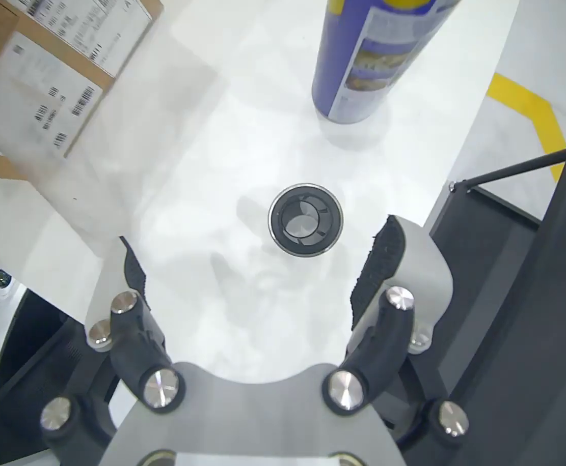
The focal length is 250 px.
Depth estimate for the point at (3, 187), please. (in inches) 9.6 inches
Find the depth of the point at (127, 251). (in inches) 3.8 inches
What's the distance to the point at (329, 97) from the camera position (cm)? 19.2 centimeters
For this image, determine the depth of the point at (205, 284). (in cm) 24.5 centimeters
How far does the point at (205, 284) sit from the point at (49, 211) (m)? 0.203 meters
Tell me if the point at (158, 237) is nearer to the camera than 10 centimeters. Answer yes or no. No
